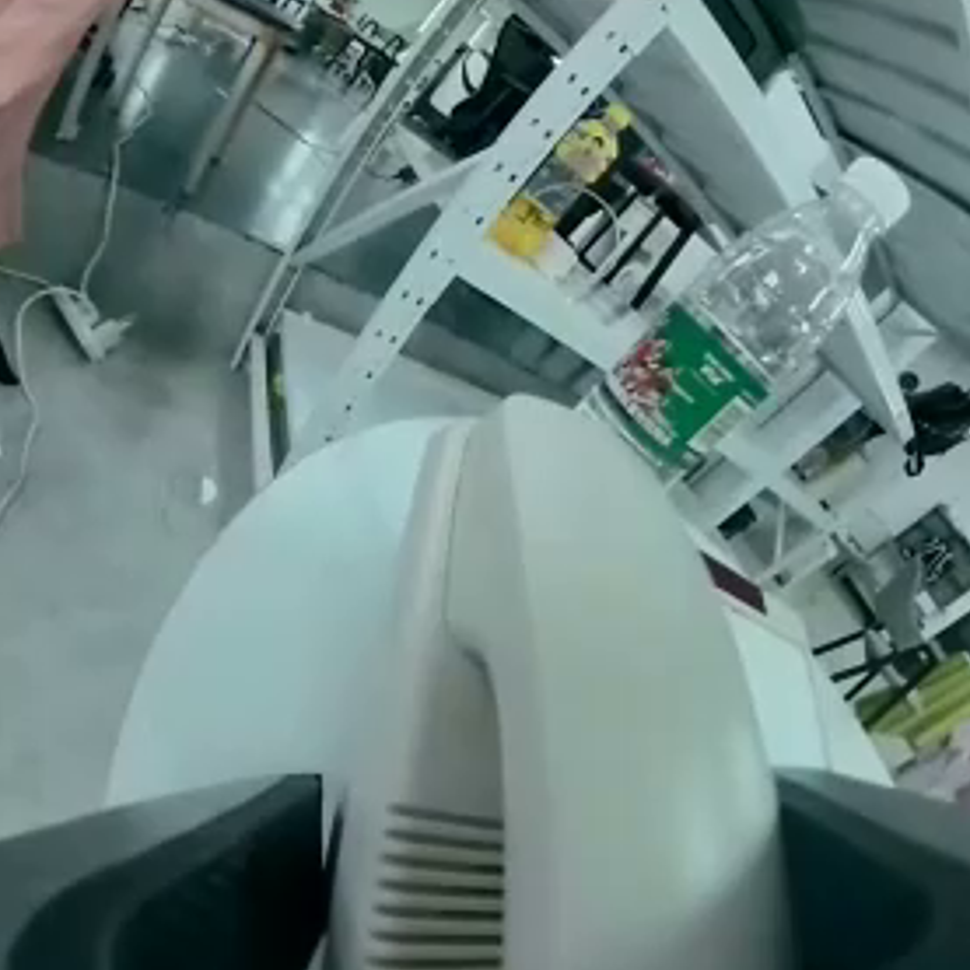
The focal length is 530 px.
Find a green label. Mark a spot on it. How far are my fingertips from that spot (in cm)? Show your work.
Where the fingertips would meet: pixel (566, 750), depth ≈ 11.0 cm
Green label: pixel (684, 386), depth ≈ 22.4 cm
Ahead = object depth − fingertip depth = 22.4 − 11.0 = 11.4 cm
Right of the fingertips ≈ 6.0 cm
Down from the fingertips ≈ -10.7 cm
Total distance = √(ahead² + right² + down²) = √(11.4² + 6.0² + (-10.7)²) = 16.7 cm
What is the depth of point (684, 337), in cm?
22.1
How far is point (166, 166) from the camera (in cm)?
92.4
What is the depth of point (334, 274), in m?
1.145
